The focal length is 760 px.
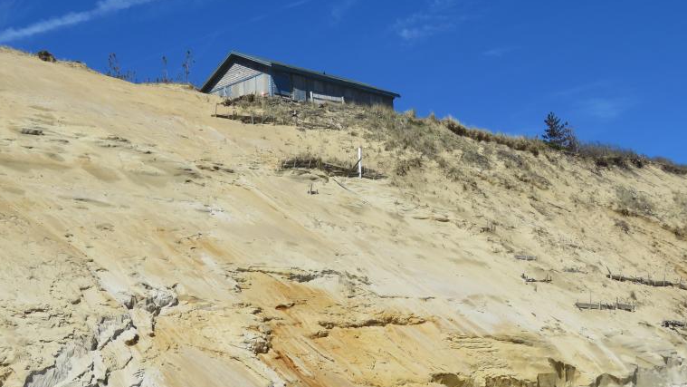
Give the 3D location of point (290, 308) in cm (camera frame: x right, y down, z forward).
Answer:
(-85, 184, 1208)

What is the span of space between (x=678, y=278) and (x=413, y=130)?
8.94m

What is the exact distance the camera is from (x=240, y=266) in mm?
12563

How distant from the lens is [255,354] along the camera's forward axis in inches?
422

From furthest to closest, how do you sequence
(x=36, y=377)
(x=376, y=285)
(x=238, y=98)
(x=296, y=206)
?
(x=238, y=98)
(x=296, y=206)
(x=376, y=285)
(x=36, y=377)

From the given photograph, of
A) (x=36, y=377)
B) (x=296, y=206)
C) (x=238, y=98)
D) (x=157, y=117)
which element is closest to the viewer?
(x=36, y=377)

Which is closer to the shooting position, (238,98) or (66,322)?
(66,322)

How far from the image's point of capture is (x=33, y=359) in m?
8.88

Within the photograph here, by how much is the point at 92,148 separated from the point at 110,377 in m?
7.31

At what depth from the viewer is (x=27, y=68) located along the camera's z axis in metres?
20.5

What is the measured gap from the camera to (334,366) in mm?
11366

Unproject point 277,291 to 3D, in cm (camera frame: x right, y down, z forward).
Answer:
(-108, 160, 1235)

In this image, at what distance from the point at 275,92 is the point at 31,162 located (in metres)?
13.5

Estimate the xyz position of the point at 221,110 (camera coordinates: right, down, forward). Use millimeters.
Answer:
(-3630, -2472, 22544)

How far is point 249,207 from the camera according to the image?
15.3 meters

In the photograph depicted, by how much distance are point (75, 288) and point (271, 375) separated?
116 inches

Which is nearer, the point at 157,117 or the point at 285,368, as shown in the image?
the point at 285,368

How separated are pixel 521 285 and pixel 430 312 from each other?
3.60 meters

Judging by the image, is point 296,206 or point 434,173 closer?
point 296,206

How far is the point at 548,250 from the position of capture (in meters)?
19.0

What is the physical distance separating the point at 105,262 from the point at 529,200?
1422 centimetres

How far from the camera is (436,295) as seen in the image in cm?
1405

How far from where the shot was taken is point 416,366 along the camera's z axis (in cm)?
1204
